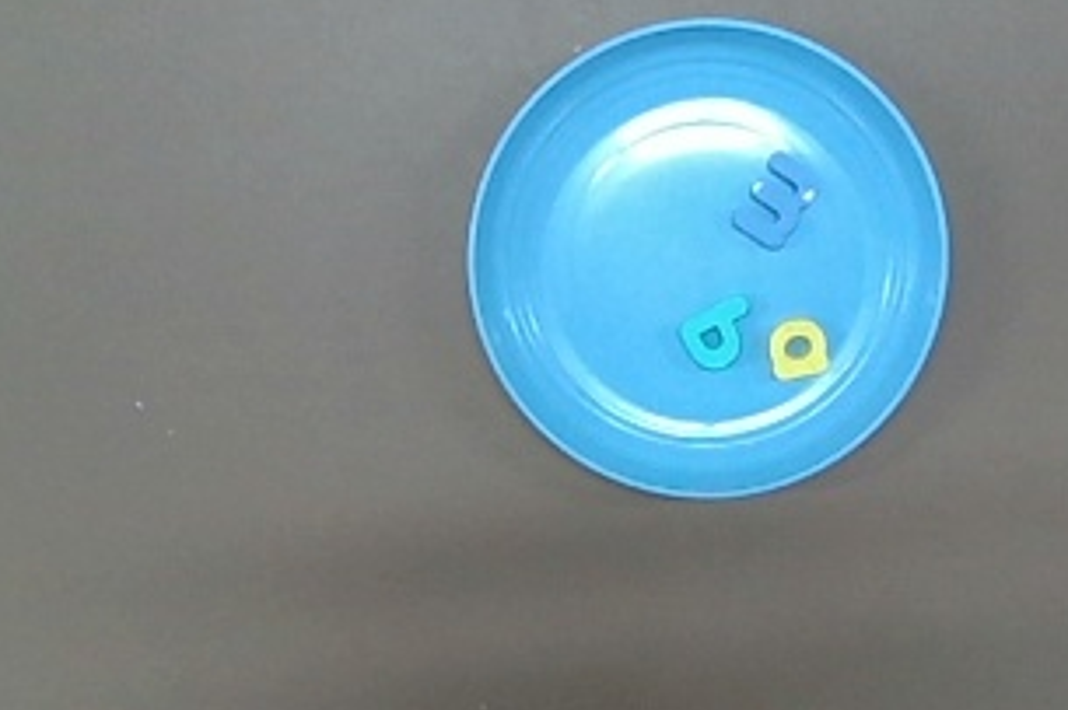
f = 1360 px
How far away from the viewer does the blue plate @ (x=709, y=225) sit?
22.6 inches
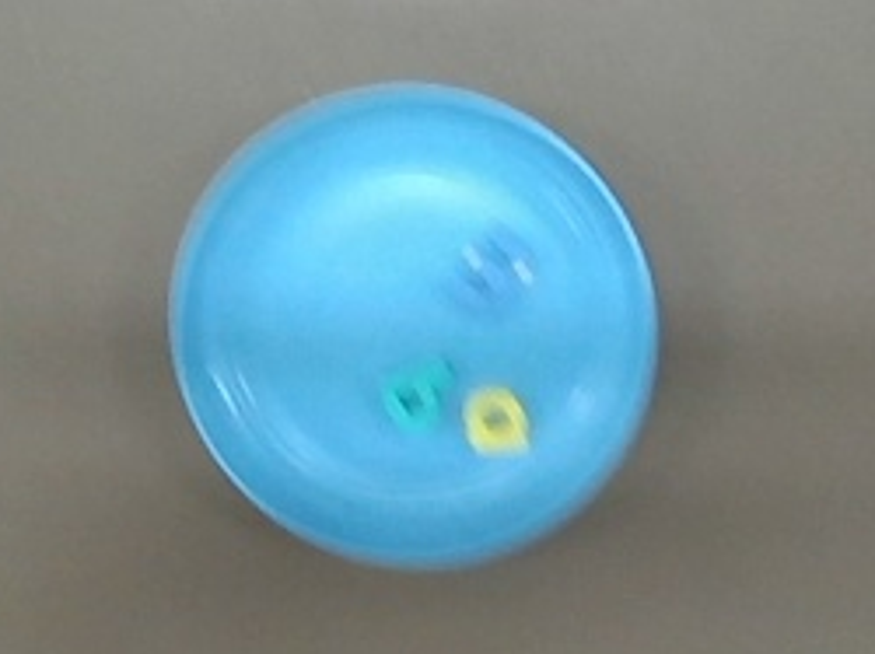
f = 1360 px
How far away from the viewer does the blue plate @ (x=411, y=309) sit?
22.5 inches
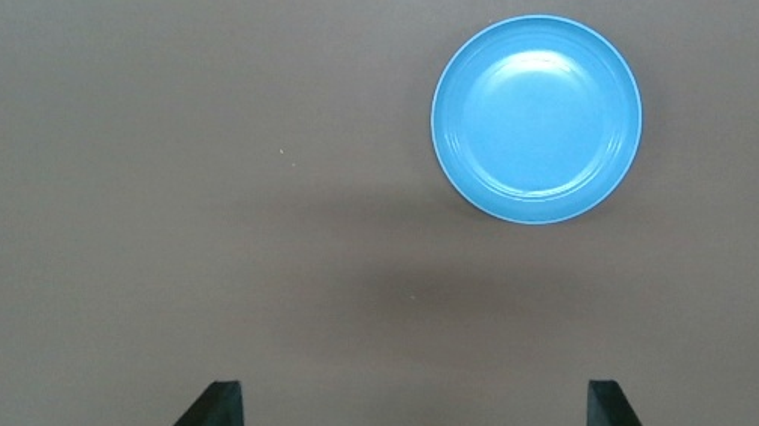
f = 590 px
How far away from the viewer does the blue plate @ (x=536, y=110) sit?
22.2 inches
